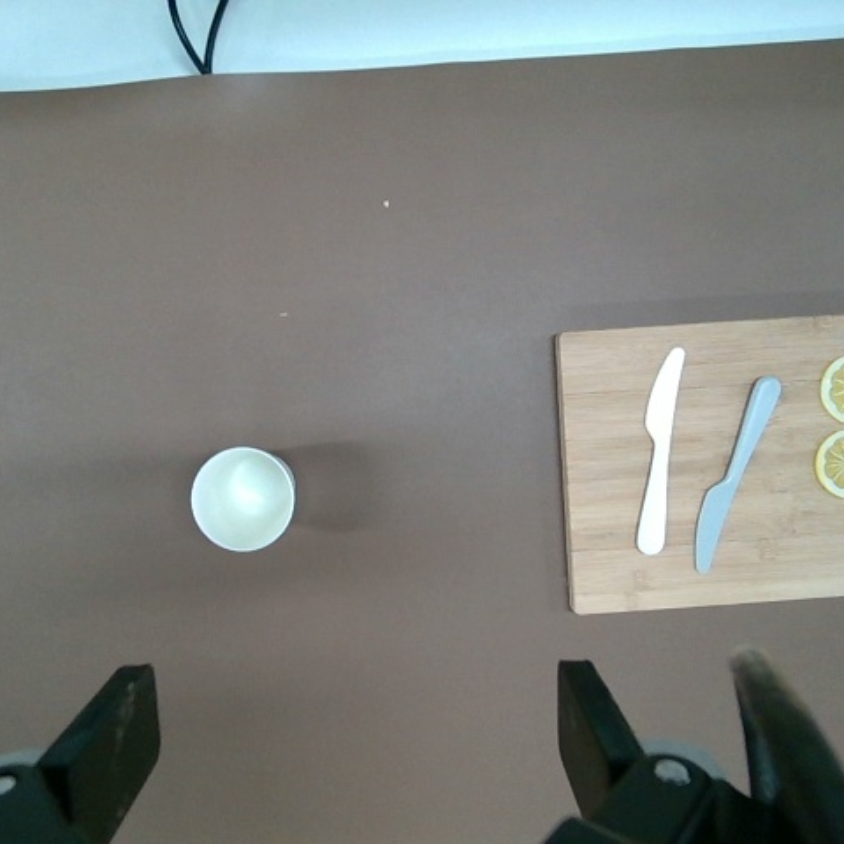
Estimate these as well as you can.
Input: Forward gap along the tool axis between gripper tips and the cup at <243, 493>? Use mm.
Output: 398 mm
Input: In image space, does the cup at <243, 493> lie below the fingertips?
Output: No
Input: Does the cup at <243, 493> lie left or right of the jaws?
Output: Left
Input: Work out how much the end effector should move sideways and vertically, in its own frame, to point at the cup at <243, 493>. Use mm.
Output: Left by 116 mm; down by 43 mm
